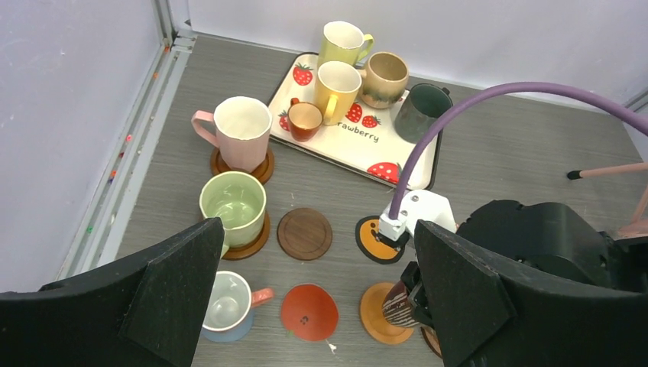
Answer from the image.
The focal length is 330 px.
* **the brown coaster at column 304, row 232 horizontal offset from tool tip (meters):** left by 0.028
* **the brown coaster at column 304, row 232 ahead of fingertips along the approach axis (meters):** 0.203
